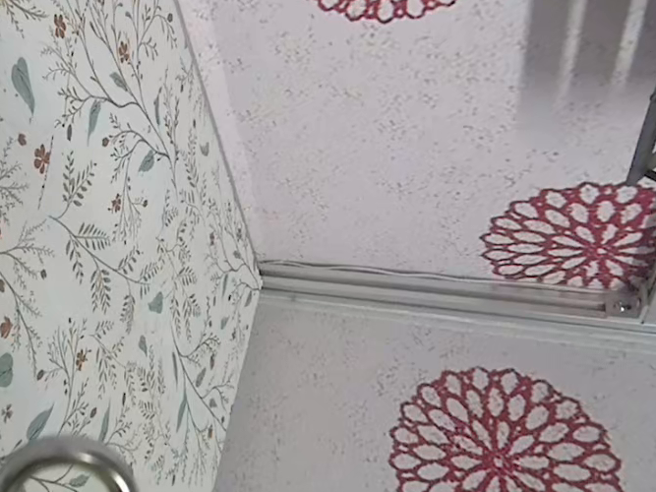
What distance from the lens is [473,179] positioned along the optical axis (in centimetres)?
78.6

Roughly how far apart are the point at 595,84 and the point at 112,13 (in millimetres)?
418

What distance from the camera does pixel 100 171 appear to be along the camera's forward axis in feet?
1.487

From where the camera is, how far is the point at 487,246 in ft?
2.839

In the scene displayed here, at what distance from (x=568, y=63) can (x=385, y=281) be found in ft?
1.135

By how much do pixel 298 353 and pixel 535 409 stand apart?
0.838 feet

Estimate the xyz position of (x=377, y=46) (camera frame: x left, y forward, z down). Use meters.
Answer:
(-0.037, 0.663, -0.172)

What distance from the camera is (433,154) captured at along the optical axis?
0.762m

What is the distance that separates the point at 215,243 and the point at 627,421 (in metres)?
0.448

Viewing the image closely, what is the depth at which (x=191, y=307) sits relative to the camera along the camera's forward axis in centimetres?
65.1

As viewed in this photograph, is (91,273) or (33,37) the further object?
(91,273)

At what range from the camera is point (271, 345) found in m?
0.916

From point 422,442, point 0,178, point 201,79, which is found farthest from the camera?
point 422,442

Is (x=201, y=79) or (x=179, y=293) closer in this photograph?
(x=179, y=293)

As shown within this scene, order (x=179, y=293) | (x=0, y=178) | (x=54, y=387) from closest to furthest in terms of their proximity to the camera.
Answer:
(x=0, y=178), (x=54, y=387), (x=179, y=293)

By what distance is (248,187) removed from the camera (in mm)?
841

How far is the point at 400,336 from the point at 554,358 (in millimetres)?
155

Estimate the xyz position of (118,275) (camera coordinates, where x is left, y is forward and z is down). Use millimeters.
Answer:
(158, 491, 22)

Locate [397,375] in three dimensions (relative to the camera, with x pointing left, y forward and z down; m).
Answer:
(-0.070, 0.887, 0.146)

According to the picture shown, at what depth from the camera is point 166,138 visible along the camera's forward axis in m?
0.564

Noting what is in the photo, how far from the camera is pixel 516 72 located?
0.673 m

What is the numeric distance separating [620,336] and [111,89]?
639 mm
